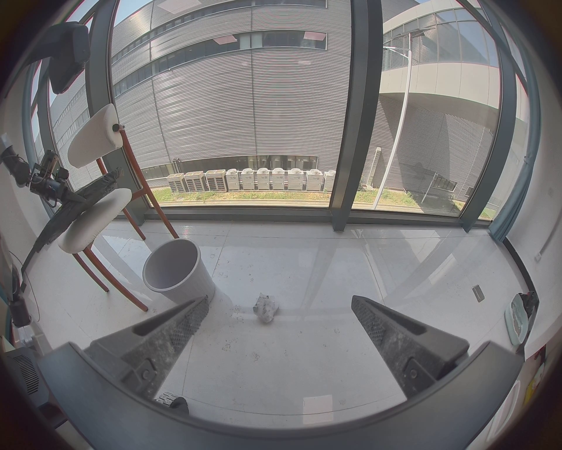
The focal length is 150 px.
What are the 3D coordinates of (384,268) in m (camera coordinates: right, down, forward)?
(0.549, 0.224, 0.694)

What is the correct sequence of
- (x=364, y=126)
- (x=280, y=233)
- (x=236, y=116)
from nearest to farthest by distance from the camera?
(x=364, y=126), (x=236, y=116), (x=280, y=233)

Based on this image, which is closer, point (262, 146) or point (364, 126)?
point (364, 126)

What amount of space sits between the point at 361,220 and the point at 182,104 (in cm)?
127.4

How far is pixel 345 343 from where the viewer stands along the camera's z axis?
0.451 m

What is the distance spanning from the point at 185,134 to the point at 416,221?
1.682m

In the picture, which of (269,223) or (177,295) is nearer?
(177,295)

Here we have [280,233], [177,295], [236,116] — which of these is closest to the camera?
[177,295]

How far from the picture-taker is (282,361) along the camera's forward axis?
41.6 cm

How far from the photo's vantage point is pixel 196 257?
542mm

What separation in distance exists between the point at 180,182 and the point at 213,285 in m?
0.743

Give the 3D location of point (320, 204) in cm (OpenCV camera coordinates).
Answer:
(26.9, -13.8, 98.5)

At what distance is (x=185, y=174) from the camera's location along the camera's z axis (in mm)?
865

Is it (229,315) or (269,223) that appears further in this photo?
(269,223)

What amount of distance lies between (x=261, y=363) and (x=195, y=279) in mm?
367

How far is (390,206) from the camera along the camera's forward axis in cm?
95.7

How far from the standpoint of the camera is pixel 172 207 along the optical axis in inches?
40.05

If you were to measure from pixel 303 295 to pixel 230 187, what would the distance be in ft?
2.467

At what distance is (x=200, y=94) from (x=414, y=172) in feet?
4.460

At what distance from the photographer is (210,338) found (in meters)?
0.462

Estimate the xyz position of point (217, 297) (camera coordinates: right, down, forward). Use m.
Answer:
(-0.270, 0.310, 0.592)

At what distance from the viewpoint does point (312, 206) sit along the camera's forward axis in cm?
99.5

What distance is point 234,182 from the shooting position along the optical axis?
2.969ft
